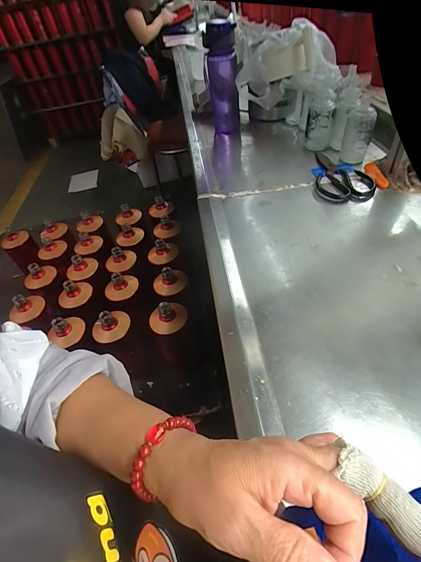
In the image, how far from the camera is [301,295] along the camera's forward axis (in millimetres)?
739

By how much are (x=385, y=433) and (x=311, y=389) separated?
73 mm

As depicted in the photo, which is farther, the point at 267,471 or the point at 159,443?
the point at 159,443

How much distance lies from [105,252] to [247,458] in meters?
0.76

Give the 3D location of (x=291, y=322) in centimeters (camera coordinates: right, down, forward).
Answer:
(20.8, 10.5, 76.8)

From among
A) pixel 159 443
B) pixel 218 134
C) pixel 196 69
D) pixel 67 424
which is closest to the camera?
pixel 159 443

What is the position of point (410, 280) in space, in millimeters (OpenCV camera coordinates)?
(452, -2, 680)

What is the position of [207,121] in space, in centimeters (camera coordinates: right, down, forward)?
(-1.0, -48.7, 92.1)

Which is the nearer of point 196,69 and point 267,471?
point 267,471

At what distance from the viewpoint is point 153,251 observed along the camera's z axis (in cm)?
78.0

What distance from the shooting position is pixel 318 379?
0.32 metres

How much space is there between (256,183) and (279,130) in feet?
1.13

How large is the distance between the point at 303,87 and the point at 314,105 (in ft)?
0.24

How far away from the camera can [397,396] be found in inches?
11.93

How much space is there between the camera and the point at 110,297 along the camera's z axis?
0.69 meters

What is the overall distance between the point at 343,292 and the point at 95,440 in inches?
25.73

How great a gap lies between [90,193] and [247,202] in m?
1.95

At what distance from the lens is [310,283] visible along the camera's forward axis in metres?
0.72

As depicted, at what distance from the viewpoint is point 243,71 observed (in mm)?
734

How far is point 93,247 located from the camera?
838 millimetres

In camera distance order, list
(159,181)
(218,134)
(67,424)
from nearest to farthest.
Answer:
(67,424) < (218,134) < (159,181)

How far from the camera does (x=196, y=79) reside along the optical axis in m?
1.24

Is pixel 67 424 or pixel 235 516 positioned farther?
pixel 67 424
